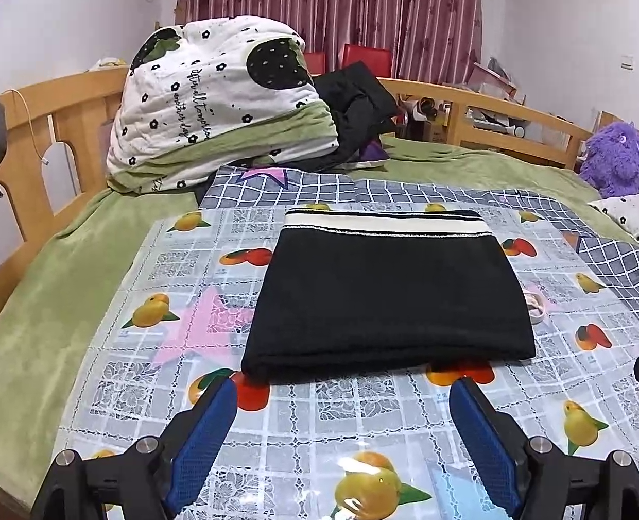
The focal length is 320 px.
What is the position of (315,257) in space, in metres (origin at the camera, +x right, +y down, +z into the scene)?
(-0.005, -0.003, 0.420)

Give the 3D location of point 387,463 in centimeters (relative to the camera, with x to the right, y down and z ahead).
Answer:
(5.5, 16.9, 22.1)

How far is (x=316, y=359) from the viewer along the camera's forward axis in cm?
28.7

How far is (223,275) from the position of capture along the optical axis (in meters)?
0.448

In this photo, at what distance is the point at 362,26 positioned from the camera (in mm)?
1889

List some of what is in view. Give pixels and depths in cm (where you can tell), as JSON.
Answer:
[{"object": "wooden bed rail", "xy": [34, 108]}, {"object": "black pants", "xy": [390, 298], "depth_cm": 34.9}, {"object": "white striped waistband", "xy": [384, 224], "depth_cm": 46.3}, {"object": "fruit-printed plastic sheet", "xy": [379, 474], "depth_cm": 21.3}, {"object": "purple plush toy", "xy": [616, 158]}]

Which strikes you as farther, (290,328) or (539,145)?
(539,145)

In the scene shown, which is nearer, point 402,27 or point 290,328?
point 290,328

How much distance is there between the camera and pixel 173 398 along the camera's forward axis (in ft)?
0.889

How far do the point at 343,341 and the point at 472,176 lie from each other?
0.804 meters

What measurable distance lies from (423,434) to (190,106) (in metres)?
0.813

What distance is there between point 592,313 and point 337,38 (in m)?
2.342

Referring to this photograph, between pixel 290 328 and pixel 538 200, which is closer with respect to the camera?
pixel 290 328

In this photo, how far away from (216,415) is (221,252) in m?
0.433

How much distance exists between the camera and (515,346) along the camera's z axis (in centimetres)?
30.0

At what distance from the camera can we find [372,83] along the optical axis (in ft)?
2.793

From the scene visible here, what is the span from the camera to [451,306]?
336 mm

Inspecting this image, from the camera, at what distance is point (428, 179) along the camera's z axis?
31.85 inches
